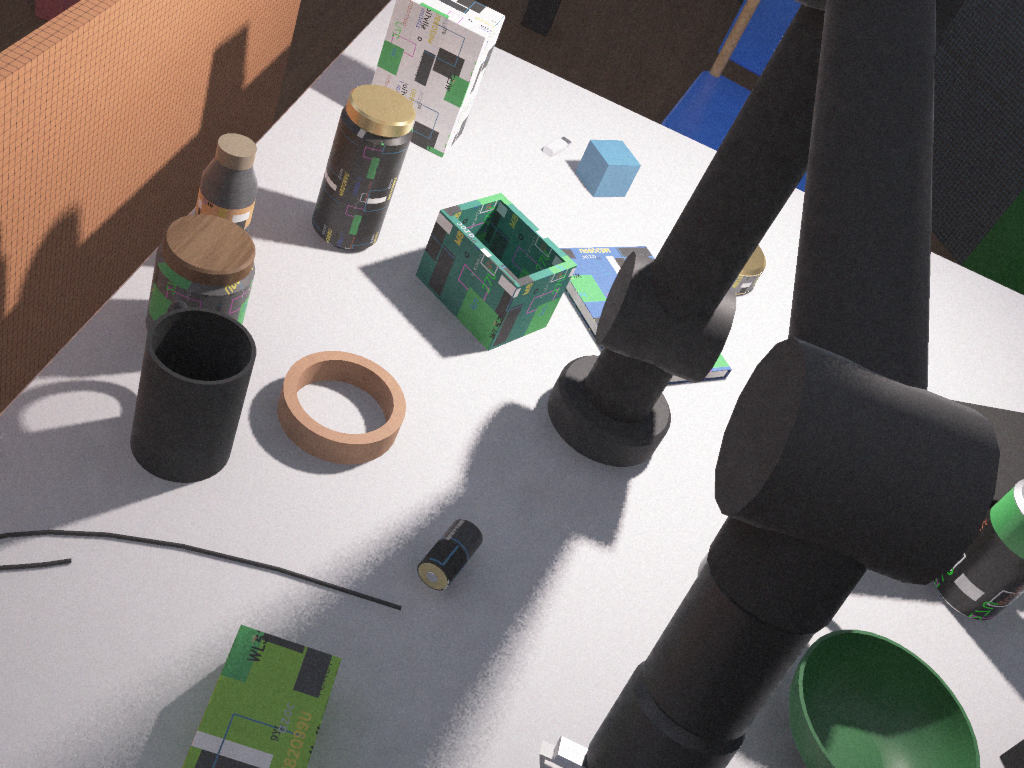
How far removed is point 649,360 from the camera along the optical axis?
85.6cm

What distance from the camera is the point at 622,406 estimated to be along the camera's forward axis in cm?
89.8

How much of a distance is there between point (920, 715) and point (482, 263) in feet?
1.625

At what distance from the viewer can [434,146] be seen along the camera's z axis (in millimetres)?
1148

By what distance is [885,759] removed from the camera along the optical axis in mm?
804

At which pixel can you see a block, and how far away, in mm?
(607, 168), 1176 mm

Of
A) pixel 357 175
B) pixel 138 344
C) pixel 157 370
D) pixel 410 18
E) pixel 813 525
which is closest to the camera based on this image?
pixel 813 525

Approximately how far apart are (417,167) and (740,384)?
0.394 meters

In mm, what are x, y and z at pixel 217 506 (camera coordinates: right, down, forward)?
(-205, 85, 762)

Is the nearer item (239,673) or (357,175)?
(239,673)

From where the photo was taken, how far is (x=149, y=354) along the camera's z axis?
0.700m

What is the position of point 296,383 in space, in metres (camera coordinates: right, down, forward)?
(-0.164, 0.000, 0.832)

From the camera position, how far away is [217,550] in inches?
29.04

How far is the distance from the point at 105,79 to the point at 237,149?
194 millimetres

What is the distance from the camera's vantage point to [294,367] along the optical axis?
0.843 m

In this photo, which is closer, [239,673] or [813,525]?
[813,525]

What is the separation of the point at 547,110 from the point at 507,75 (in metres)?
0.072

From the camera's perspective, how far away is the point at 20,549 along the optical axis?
69.0 cm
